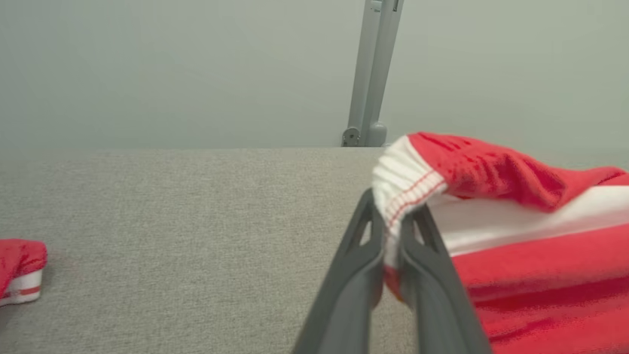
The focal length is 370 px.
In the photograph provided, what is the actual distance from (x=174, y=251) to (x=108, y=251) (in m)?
0.041

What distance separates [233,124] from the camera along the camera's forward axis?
2.163 ft

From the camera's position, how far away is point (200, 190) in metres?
0.328

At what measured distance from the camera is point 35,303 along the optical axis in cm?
23.3

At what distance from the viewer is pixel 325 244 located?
28.6 centimetres

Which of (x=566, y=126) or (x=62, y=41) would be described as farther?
(x=566, y=126)

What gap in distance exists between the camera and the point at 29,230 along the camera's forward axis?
27.7 centimetres

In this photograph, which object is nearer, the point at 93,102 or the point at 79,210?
the point at 79,210

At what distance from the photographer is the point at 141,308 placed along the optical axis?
0.235 m

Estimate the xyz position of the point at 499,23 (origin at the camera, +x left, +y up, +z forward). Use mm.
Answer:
(-340, 285, 629)

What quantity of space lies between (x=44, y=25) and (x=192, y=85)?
19.2 centimetres

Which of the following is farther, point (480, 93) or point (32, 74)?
point (480, 93)

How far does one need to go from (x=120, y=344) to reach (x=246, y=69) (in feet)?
1.547

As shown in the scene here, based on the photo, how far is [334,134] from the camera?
27.73 inches

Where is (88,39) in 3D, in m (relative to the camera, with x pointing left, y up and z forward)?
(0.306, 0.189, 0.551)

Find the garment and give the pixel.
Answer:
[613,296]

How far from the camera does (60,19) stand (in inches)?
20.86
